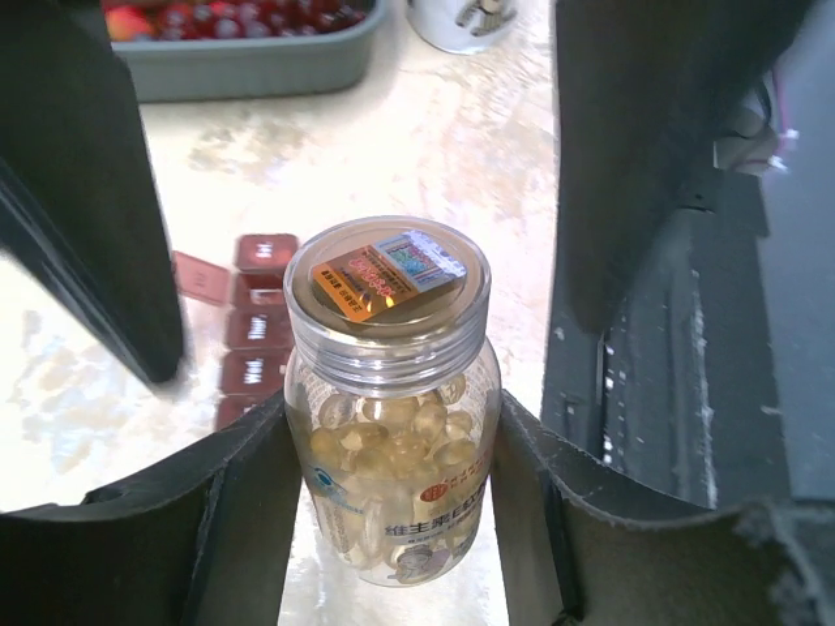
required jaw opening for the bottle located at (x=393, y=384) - 4.9 cm
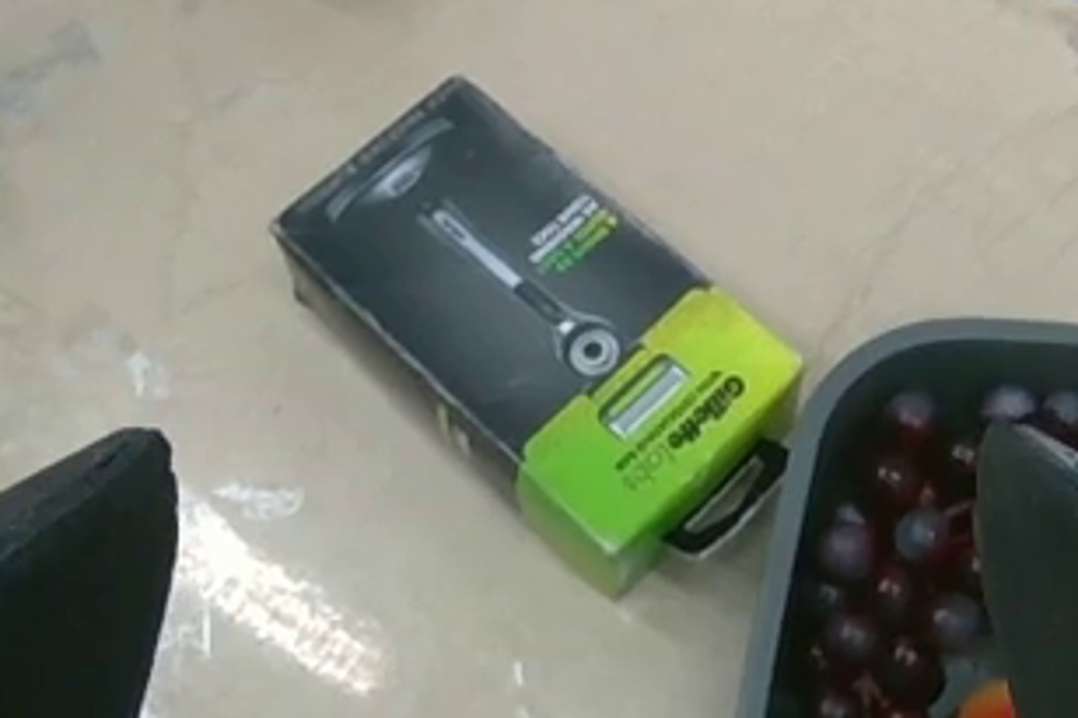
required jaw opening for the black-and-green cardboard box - 10.2 cm
